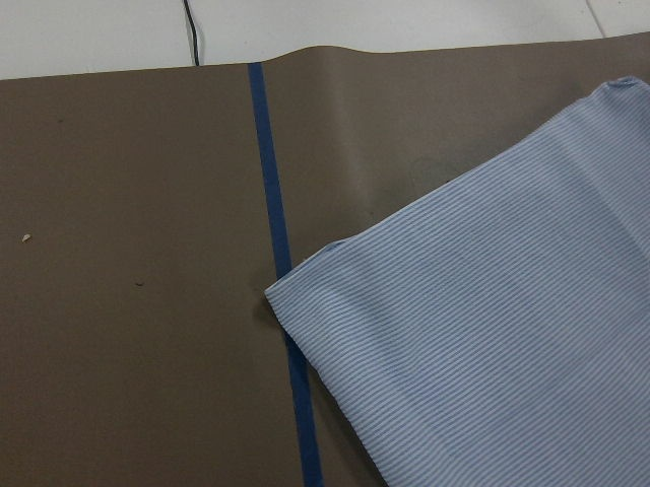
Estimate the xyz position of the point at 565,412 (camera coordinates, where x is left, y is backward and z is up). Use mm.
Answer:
(-137, -269, -95)

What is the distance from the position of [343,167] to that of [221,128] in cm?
8.8

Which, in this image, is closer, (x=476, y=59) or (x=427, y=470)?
(x=427, y=470)

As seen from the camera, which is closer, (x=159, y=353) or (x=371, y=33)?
(x=159, y=353)

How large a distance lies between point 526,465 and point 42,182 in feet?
1.09

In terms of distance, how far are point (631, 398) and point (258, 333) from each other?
0.735 ft

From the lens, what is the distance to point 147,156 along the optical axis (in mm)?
312

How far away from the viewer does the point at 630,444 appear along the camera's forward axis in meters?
0.27

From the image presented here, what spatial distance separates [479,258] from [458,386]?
0.08m

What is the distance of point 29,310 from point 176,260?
0.279 ft

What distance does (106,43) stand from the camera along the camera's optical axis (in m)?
0.46

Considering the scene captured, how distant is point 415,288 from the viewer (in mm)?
283

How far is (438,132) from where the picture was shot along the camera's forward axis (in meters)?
0.34

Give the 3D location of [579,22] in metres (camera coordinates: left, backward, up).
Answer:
(-0.288, -0.533, 0.254)

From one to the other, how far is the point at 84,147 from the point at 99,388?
156 mm

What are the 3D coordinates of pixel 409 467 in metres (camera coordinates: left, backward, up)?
(-0.045, -0.252, -0.118)

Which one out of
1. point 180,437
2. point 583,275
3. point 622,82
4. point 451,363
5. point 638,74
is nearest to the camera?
point 180,437

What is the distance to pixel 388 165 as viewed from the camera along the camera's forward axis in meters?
0.33

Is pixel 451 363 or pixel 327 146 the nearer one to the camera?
pixel 451 363

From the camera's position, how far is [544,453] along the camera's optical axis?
10.25 inches

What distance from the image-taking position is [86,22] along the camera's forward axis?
1.528ft

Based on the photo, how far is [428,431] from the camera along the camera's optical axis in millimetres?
262

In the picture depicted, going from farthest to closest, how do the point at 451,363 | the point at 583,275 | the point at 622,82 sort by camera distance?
the point at 622,82 → the point at 583,275 → the point at 451,363
